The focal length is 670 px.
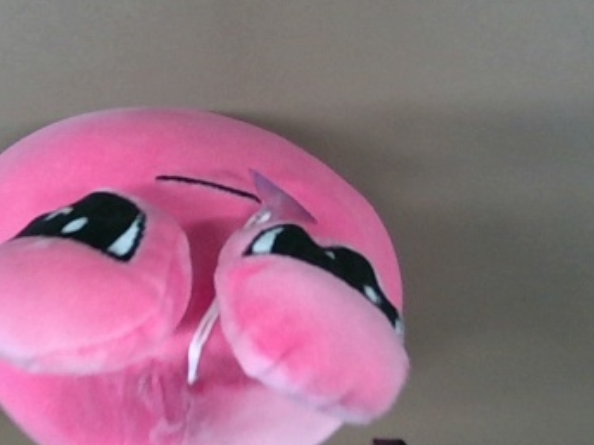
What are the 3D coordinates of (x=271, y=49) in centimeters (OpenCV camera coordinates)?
(-1.2, -8.1, 31.2)

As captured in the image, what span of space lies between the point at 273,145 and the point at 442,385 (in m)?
0.190

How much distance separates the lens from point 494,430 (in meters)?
0.374

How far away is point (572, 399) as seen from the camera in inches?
14.66

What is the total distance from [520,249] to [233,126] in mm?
177

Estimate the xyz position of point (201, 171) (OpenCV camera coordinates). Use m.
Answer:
(-0.030, -0.016, 0.208)

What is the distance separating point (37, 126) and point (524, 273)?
9.97 inches

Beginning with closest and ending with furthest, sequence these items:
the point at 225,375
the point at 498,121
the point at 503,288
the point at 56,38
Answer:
1. the point at 225,375
2. the point at 56,38
3. the point at 498,121
4. the point at 503,288

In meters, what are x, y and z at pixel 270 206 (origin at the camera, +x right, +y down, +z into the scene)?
(-0.008, -0.005, 0.202)

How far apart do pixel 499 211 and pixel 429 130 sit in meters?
0.055

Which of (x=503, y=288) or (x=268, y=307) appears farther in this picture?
(x=503, y=288)

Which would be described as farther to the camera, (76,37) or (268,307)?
(76,37)

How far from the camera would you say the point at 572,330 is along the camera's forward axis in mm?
362

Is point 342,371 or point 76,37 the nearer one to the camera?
point 342,371

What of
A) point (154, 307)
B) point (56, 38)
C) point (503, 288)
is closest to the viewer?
point (154, 307)

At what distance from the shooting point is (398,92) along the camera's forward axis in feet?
1.059

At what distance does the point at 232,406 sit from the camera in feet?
0.673

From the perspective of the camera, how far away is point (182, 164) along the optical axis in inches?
8.28

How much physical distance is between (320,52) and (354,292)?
0.173 meters

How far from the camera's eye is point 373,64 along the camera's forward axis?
318 mm

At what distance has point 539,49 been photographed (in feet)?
1.061

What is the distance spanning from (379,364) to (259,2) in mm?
199

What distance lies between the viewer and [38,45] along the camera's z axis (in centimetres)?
30.2
